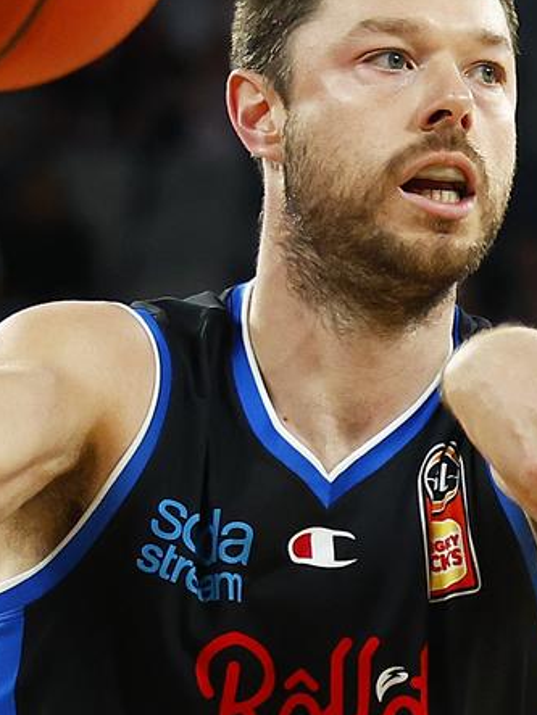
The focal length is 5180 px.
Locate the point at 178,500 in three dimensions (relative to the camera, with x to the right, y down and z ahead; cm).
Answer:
(-12, 19, 686)

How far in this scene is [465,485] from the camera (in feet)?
23.2

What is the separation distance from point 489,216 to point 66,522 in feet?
2.30

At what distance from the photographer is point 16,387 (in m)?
6.51

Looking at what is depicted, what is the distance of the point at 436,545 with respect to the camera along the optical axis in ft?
22.8

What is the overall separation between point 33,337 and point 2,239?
612 inches

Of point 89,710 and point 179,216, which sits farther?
point 179,216

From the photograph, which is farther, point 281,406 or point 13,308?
point 13,308

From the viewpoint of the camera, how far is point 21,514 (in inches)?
270

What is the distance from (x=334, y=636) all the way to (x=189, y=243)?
1631 cm

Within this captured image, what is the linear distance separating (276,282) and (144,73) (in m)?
17.5

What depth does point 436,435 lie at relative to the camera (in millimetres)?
7195

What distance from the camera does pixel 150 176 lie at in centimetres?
2360

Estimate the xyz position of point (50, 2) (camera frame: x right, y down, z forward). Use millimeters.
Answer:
(-379, -619, 9027)

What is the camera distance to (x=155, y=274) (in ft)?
75.1

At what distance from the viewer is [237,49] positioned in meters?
7.83

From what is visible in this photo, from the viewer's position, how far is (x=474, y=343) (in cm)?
639

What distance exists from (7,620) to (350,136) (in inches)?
32.3

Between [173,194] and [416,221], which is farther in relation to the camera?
[173,194]

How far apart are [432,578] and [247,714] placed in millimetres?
379

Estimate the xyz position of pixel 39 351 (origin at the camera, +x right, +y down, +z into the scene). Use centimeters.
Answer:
(-30, -1, 675)
